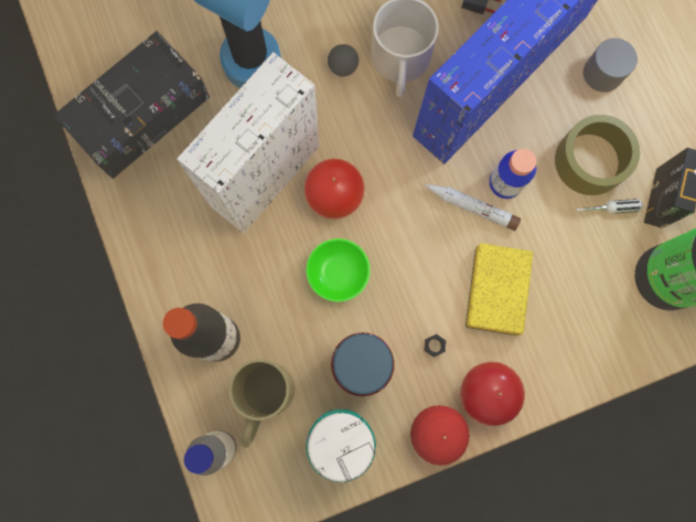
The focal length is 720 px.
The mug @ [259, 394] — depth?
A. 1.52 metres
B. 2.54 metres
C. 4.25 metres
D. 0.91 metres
D
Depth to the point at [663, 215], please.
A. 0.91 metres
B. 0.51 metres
A
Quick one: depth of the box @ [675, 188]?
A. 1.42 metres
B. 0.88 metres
B
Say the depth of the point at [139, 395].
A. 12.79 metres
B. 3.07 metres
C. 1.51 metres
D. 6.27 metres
C
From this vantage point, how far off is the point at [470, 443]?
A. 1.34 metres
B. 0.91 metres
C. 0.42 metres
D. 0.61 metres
B
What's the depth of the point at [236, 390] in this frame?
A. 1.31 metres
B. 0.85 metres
B
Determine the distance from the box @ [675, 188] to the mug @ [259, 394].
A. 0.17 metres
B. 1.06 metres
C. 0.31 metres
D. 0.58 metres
D
